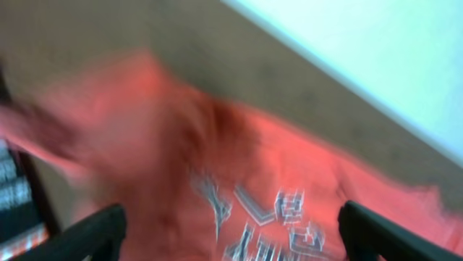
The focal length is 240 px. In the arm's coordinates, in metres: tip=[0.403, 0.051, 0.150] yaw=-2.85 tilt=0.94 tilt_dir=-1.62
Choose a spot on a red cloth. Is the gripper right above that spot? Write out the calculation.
Red cloth: pixel (232, 187)
Where the gripper would land: (162, 223)
Error right in the image ≈ 0.073 m
Error up in the image ≈ 0.041 m
Image right, in the arm's axes = (cos(yaw), sin(yaw)) = (cos(-2.85), sin(-2.85)) = (-0.958, -0.287)
Image up, in the arm's axes = (-sin(yaw), cos(yaw)) = (0.287, -0.958)
Move = error right × image right + error up × image up = 0.073 × (-0.958, -0.287) + 0.041 × (0.287, -0.958) = (-0.058, -0.060) m
Target = tip + move = (0.403, 0.051) + (-0.058, -0.060) = (0.345, -0.009) m
Distance to move = √((-0.058)² + (-0.060)²) = 0.083 m
Lined up (within 0.02 m)? 0.083 ≥ 0.02, so no
